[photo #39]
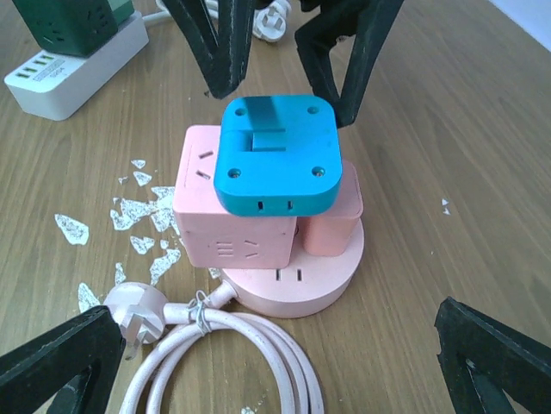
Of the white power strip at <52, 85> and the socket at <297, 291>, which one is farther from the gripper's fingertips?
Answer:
white power strip
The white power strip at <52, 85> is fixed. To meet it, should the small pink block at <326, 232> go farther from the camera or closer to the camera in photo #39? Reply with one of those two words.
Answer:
farther
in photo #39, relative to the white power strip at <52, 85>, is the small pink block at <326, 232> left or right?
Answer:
right
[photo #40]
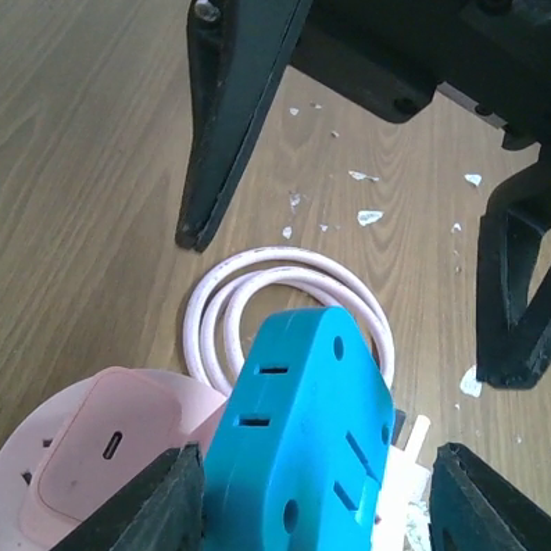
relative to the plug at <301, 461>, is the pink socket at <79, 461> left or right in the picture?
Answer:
left
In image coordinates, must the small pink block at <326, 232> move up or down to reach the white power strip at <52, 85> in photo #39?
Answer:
up
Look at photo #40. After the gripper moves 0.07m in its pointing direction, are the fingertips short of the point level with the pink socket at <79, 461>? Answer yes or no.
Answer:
no
